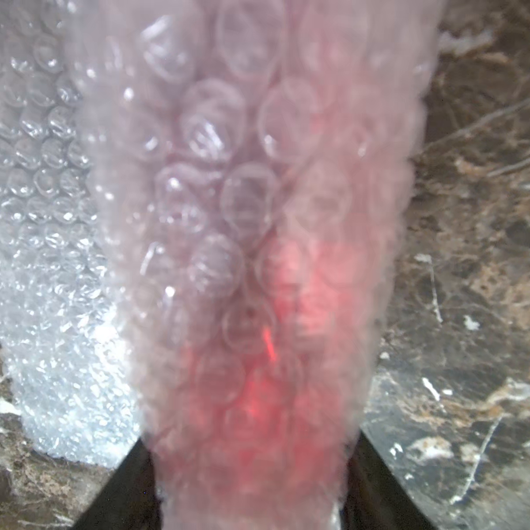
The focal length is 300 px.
Input: How much left-right adjustment before the fingers are lined up with the bubble wrap @ column 1, row 98? (in mm)
Output: It's 94 mm left.
Input: Along the approach direction, how far must the gripper still advance to reach the bubble wrap @ column 1, row 98? (in mm)
Output: 60 mm in the pointing direction.
